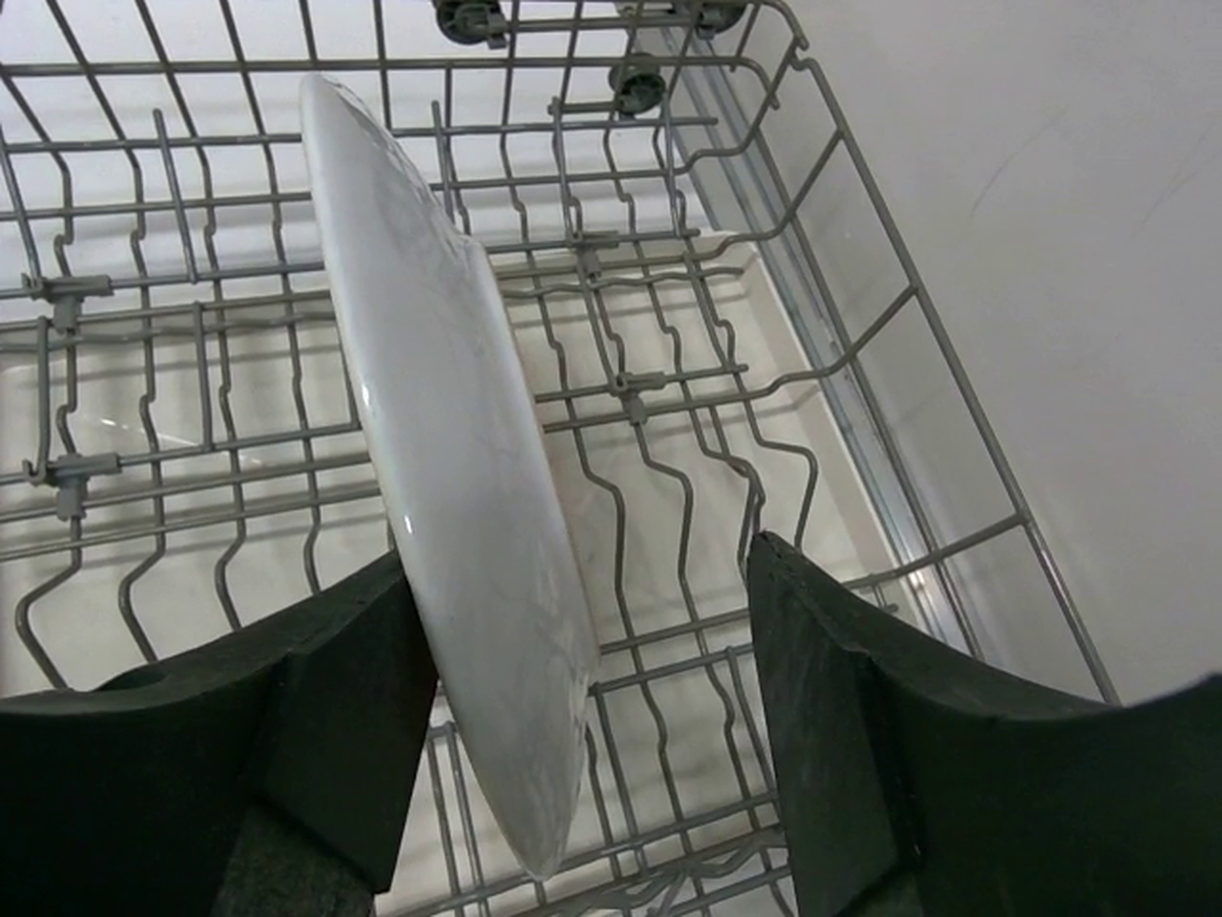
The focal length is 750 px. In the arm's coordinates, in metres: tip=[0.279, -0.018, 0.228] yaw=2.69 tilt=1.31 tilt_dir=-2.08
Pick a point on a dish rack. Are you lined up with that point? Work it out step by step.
Dish rack: at (722, 314)
Spot straight below the gripper: (539, 674)
Error right in the image ≈ 0.086 m
Error up in the image ≈ 0.185 m
Image right, in the arm's axes = (cos(yaw), sin(yaw)) = (cos(2.69), sin(2.69)) = (-0.900, 0.436)
Image up, in the arm's axes = (-sin(yaw), cos(yaw)) = (-0.436, -0.900)
Move = error right × image right + error up × image up = 0.086 × (-0.900, 0.436) + 0.185 × (-0.436, -0.900) = (-0.158, -0.129) m
New position = tip + move = (0.279, -0.018) + (-0.158, -0.129) = (0.121, -0.147) m
Distance to move = √((-0.158)² + (-0.129)²) = 0.204 m
Lined up (within 0.02 m)? 0.204 ≥ 0.02, so no
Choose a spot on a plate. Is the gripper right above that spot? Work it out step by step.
Plate: at (434, 367)
Spot straight below the gripper: (539, 674)
Error right in the image ≈ -0.032 m
Error up in the image ≈ 0.017 m
Image right, in the arm's axes = (cos(yaw), sin(yaw)) = (cos(2.69), sin(2.69)) = (-0.900, 0.436)
Image up, in the arm's axes = (-sin(yaw), cos(yaw)) = (-0.436, -0.900)
Move = error right × image right + error up × image up = -0.032 × (-0.900, 0.436) + 0.017 × (-0.436, -0.900) = (0.021, -0.029) m
New position = tip + move = (0.279, -0.018) + (0.021, -0.029) = (0.300, -0.047) m
Distance to move = √(0.021² + (-0.029)²) = 0.036 m
Lined up (within 0.02 m)? 0.036 ≥ 0.02, so no
